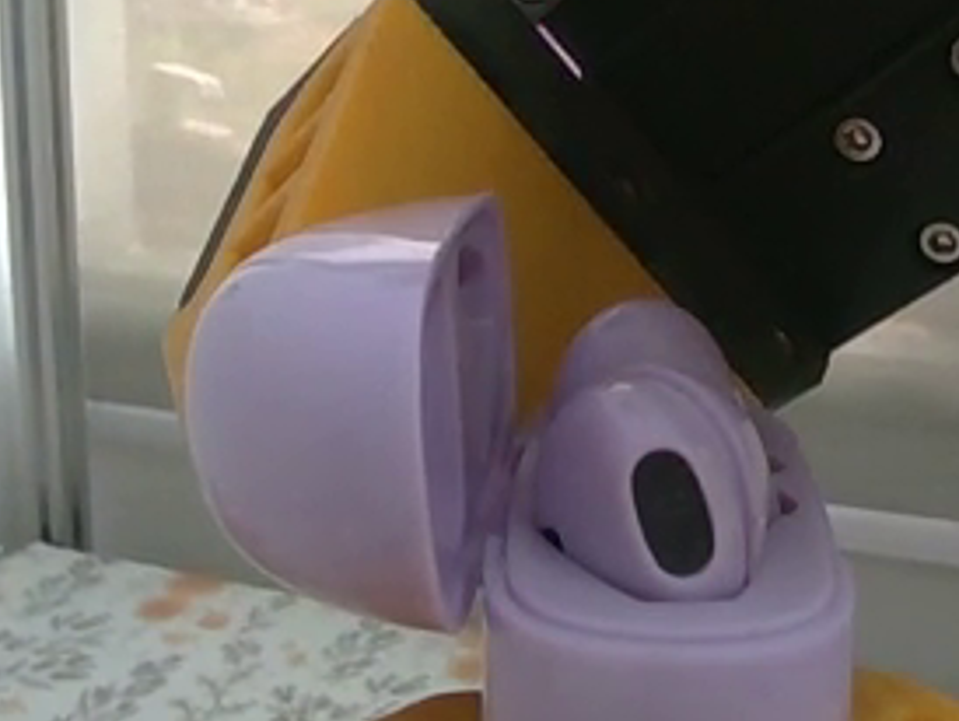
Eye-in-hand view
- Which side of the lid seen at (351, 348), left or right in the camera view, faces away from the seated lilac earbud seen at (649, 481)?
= left
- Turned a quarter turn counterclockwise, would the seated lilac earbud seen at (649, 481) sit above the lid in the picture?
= yes
